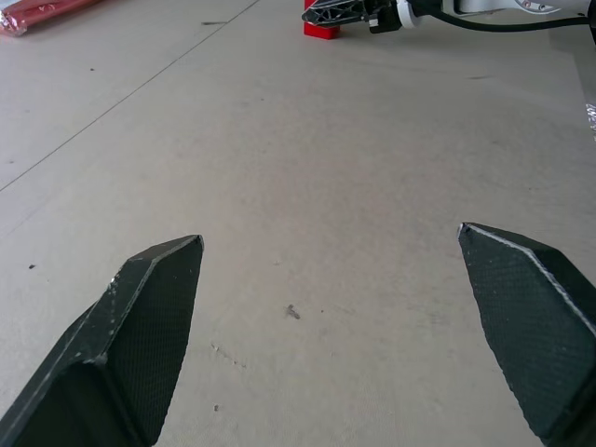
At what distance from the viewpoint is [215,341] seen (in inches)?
6.74

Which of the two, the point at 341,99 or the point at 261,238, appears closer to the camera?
the point at 261,238

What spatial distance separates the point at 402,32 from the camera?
40.0cm

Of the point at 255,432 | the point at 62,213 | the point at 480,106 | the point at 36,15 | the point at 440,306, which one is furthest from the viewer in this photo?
the point at 36,15

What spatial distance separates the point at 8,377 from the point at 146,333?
145 millimetres

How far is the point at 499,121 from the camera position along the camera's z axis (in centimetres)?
28.6

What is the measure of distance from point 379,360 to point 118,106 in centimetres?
28.7

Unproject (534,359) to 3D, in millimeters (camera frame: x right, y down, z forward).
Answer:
(45, 26, 70)

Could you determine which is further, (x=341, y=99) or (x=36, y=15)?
(x=36, y=15)

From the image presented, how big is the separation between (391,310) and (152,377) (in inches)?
5.30

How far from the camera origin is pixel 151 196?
0.24 metres

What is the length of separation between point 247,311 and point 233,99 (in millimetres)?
204

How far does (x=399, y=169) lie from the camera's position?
253 mm

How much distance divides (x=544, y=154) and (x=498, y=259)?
0.23 m

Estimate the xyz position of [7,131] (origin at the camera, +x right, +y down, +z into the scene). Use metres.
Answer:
(-0.228, -0.073, 0.284)

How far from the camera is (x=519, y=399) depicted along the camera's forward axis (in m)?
0.07

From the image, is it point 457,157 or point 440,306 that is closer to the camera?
point 440,306

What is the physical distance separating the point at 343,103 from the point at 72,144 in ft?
0.71

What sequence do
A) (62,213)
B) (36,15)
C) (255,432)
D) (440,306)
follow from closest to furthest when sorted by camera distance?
(255,432) < (440,306) < (62,213) < (36,15)

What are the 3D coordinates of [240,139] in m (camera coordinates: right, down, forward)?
(-0.044, -0.065, 0.277)

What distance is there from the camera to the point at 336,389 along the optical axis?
0.511 feet

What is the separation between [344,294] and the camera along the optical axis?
0.617 feet

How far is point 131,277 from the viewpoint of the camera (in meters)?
0.07
